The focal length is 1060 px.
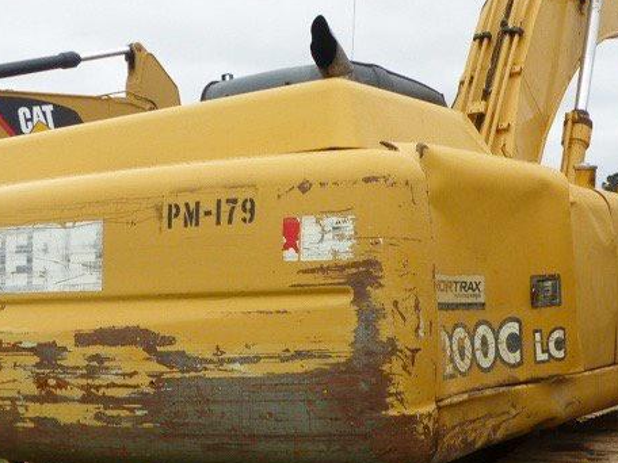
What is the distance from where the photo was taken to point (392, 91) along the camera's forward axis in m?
3.68

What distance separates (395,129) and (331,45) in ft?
1.05

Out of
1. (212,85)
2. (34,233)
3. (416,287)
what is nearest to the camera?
(416,287)

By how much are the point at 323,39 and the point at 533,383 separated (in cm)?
122

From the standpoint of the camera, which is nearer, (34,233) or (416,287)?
(416,287)

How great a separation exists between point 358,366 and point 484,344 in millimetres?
501

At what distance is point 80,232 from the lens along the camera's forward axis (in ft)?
10.3

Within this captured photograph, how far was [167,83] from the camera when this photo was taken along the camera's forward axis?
986 cm

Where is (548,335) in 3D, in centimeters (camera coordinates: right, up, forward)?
(75, -32, 328)

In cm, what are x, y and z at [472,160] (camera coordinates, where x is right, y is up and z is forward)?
(47, 20, 306)

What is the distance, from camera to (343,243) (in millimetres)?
2711

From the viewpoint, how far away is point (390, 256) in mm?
2665

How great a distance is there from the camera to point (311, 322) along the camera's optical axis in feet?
8.89

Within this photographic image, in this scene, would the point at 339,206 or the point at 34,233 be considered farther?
the point at 34,233

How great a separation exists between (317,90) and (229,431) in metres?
1.02

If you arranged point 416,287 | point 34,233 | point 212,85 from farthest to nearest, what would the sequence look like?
point 212,85 → point 34,233 → point 416,287

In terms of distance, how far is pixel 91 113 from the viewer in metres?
9.43

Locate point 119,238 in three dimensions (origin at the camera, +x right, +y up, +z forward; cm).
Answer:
(-54, -2, 304)

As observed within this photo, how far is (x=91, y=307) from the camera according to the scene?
306 centimetres

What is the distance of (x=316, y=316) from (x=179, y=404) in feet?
1.53

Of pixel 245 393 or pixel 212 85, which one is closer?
pixel 245 393

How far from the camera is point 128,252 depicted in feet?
9.90

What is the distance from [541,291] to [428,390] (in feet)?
2.44
